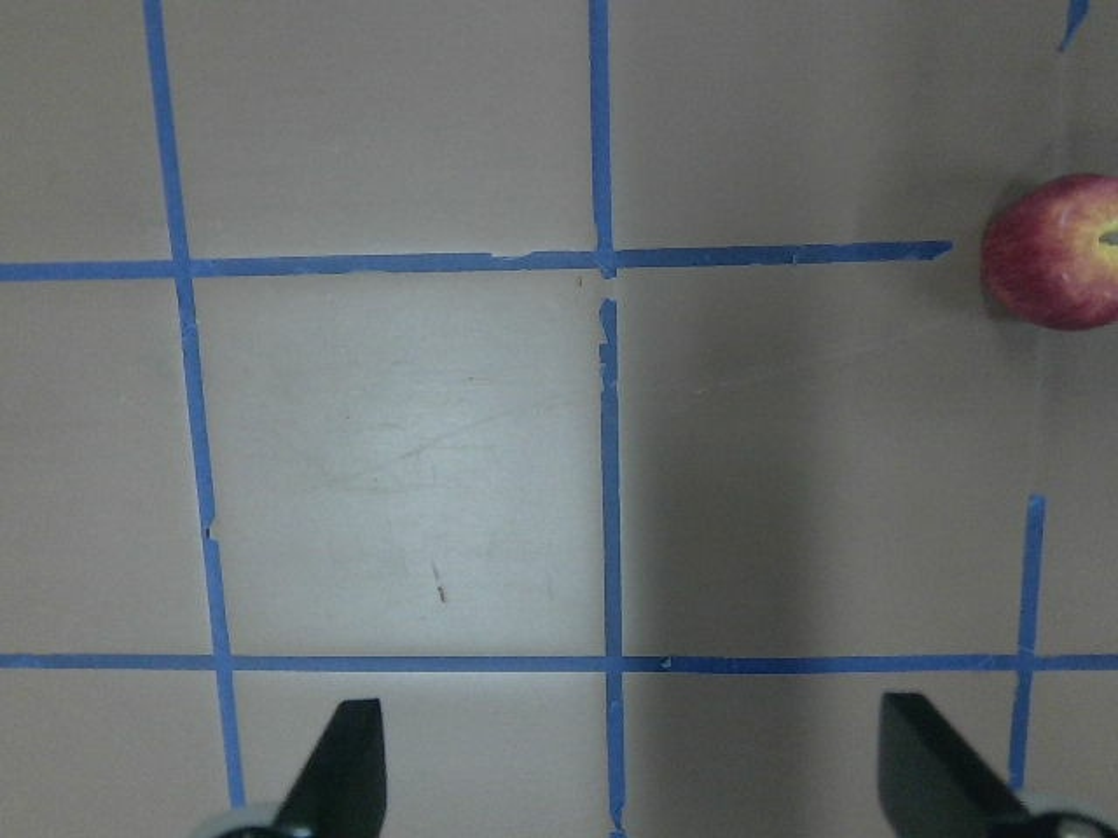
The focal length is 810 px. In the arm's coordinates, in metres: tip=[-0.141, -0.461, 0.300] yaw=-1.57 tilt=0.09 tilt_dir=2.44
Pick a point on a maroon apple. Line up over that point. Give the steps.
Maroon apple: at (1050, 245)
Spot straight below the gripper: (615, 431)
Error right in the picture ≈ 0.208 m
Error up in the picture ≈ 0.099 m
Picture right, in the arm's axes = (cos(yaw), sin(yaw)) = (cos(-1.57), sin(-1.57)) = (0.001, -1.000)
Picture up, in the arm's axes = (-sin(yaw), cos(yaw)) = (1.000, 0.001)
Move = error right × picture right + error up × picture up = 0.208 × (0.001, -1.000) + 0.099 × (1.000, 0.001) = (0.099, -0.208) m
New position = tip + move = (-0.141, -0.461) + (0.099, -0.208) = (-0.042, -0.669) m
Length of the move = √(0.099² + (-0.208)²) = 0.230 m
Already lined up (within 0.02 m)? 0.230 ≥ 0.02, so no
